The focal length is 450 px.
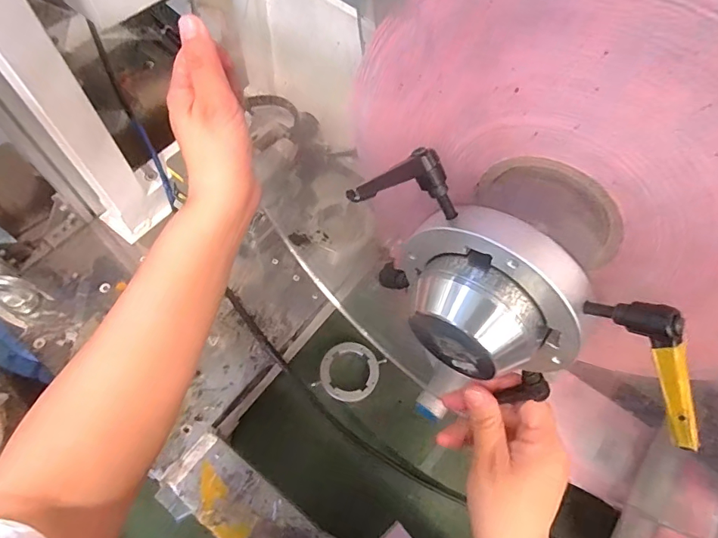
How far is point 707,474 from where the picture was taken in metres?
0.569

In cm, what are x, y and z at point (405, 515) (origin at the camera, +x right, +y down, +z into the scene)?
(7.5, 40.3, 73.0)

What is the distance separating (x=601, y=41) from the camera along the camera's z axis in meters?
0.188

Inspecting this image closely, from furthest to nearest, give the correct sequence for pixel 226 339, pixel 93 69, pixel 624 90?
pixel 93 69 → pixel 226 339 → pixel 624 90

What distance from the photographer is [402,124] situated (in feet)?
0.969

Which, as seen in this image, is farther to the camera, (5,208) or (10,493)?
(5,208)

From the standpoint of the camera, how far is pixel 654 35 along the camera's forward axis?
0.174 meters

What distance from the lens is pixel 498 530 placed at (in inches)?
11.07

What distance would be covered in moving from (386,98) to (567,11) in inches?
4.74

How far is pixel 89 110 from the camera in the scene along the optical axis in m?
0.538

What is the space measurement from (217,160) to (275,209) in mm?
416

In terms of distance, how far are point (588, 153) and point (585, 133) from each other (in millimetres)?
12

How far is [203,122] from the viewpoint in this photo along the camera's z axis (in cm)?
28.6

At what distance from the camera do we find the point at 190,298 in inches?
11.51

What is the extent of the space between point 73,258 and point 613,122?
771mm

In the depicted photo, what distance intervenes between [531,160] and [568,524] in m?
0.531

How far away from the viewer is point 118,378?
0.269 meters

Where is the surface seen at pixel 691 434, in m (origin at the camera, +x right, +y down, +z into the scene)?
(0.132, 0.066, 0.178)

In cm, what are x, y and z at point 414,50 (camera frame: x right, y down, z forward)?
(3.1, -12.1, 24.8)

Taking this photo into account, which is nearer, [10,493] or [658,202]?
[658,202]

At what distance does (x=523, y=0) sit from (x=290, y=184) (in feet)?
1.825

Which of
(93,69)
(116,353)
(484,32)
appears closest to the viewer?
(484,32)
